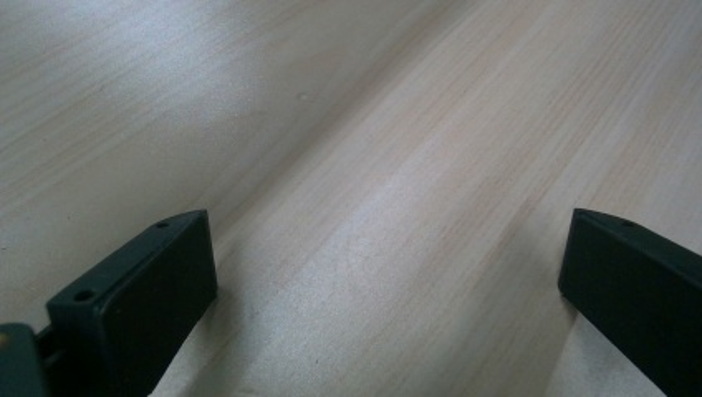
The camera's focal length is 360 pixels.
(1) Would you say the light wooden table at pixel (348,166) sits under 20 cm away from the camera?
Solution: yes
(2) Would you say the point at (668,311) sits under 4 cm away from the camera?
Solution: no
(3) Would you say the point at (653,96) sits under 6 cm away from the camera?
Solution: no
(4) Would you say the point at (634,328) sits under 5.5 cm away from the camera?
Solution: no
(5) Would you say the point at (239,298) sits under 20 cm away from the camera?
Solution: yes
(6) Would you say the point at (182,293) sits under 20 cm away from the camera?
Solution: yes
